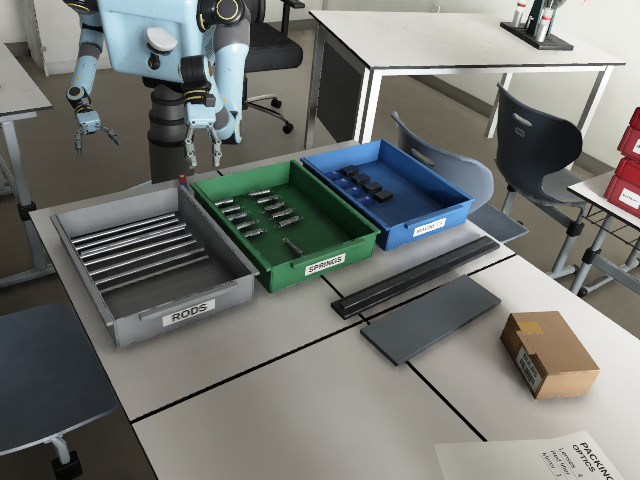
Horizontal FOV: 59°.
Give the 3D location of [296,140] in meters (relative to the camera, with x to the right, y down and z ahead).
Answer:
(-0.140, -0.591, 3.364)

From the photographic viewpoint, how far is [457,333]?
1.194 metres

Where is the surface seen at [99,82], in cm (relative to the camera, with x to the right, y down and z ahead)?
(-145.3, -103.8, 373.1)

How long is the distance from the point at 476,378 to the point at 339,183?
712 millimetres

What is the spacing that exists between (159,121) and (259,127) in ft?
5.040

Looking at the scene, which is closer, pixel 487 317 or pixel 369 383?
pixel 369 383

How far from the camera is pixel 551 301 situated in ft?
4.312

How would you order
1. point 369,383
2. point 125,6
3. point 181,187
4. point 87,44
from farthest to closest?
point 87,44
point 125,6
point 181,187
point 369,383

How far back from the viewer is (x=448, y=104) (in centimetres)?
408.8

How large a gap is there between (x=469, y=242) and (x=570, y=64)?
5.332 ft

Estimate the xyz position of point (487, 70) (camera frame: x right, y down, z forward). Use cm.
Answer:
(75.0, -75.9, 253.5)

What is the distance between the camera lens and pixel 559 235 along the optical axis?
111.62 inches

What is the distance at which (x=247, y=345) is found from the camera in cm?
110.4

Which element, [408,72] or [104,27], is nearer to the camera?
[104,27]

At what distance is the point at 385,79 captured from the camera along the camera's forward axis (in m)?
4.362

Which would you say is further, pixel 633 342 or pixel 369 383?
pixel 633 342

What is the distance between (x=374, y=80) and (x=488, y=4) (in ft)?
6.050

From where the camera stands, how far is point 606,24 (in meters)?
3.139

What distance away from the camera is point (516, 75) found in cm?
369.1

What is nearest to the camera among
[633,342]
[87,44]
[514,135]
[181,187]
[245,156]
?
[633,342]

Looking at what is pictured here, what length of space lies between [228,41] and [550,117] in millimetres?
1125

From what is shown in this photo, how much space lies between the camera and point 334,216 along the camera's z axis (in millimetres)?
1459

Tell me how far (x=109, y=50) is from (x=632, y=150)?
1.609 m
